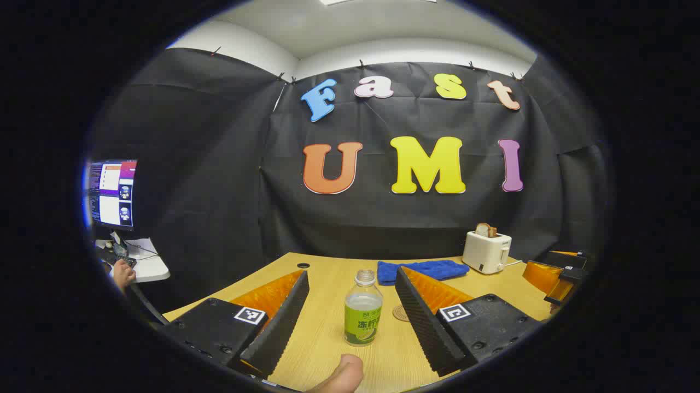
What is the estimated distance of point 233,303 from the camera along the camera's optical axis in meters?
0.074

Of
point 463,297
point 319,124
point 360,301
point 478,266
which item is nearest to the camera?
point 463,297

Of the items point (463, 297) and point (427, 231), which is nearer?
point (463, 297)

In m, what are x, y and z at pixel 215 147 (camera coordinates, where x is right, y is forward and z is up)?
(-0.617, 0.597, 0.278)

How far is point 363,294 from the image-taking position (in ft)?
0.675

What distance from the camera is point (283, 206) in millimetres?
832

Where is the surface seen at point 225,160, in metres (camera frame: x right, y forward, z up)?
(-0.580, 0.649, 0.212)

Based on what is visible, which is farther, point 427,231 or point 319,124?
point 319,124

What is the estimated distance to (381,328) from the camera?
0.264 metres

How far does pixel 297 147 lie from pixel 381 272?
0.767 meters

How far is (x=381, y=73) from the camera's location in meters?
0.778

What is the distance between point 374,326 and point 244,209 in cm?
79.6

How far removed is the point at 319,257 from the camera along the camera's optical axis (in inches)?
29.31

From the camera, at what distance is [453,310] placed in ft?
0.210

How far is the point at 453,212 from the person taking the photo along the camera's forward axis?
667 mm

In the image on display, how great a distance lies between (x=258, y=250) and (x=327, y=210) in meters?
0.459

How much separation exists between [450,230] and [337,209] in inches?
20.49
